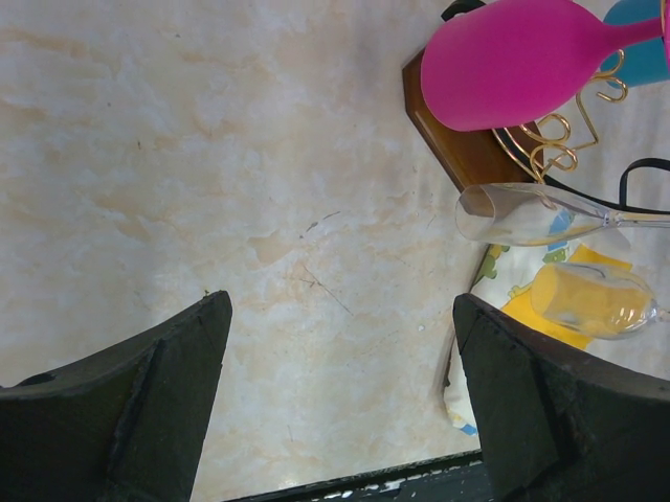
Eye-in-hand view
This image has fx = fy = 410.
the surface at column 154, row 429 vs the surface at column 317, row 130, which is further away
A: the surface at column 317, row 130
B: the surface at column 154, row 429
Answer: A: the surface at column 317, row 130
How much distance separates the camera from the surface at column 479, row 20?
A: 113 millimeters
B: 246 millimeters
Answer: B: 246 millimeters
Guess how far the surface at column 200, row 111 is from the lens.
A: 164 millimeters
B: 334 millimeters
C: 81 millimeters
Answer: B: 334 millimeters
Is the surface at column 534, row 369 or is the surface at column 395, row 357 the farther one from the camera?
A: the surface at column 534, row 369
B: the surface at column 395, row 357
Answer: B: the surface at column 395, row 357
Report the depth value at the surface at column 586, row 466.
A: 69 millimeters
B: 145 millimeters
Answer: A: 69 millimeters
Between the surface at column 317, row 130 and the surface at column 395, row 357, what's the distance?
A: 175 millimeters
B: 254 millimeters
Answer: B: 254 millimeters
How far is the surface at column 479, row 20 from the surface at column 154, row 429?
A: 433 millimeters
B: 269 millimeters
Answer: B: 269 millimeters
